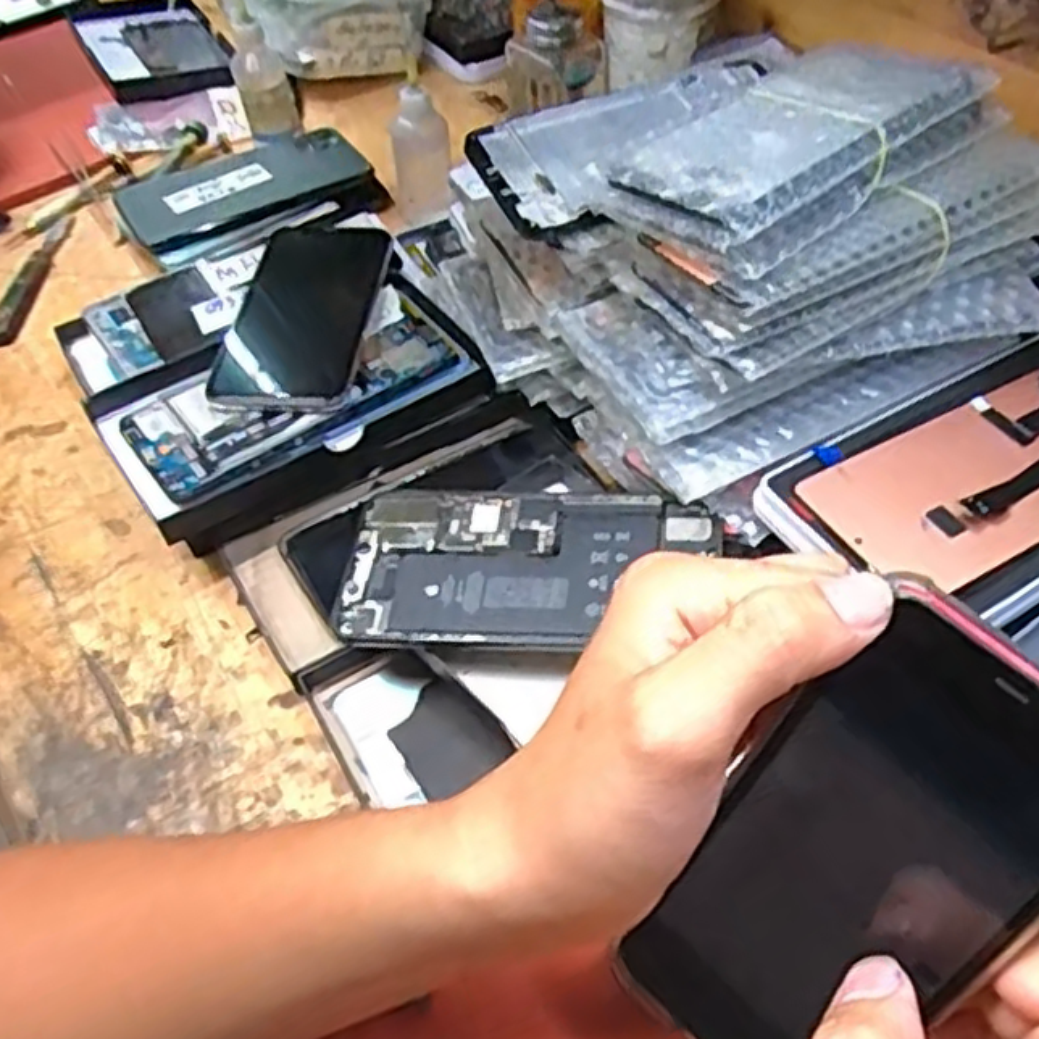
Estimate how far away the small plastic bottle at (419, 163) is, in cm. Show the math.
Endpoints: (412, 83), (426, 222)
Physical span ~ 8.9 cm
Span in pixels = sqrt((426 - 412)**2 + (222 - 83)**2) = 140 px
Focal length ~ 960 px
Distance = focal length * physical span / span in pixels = 960 * 8.9 / 140 = 61.0 cm
